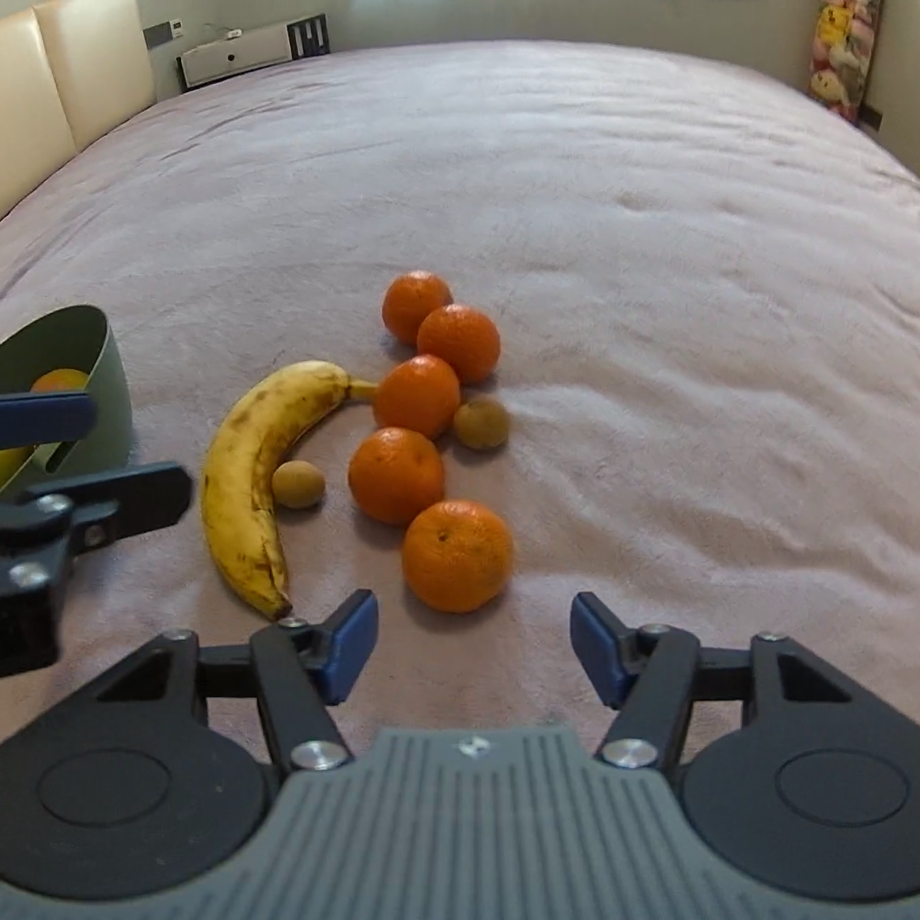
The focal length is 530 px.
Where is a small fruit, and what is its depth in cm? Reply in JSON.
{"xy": [457, 550], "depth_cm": 21.3}
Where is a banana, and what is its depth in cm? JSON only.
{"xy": [300, 394], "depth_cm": 27.6}
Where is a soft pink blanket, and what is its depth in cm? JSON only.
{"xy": [772, 381], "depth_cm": 29.0}
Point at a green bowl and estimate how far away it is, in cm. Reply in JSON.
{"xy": [72, 337], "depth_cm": 27.9}
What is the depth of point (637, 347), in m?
0.310
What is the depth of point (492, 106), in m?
0.648
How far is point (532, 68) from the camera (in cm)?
82.0
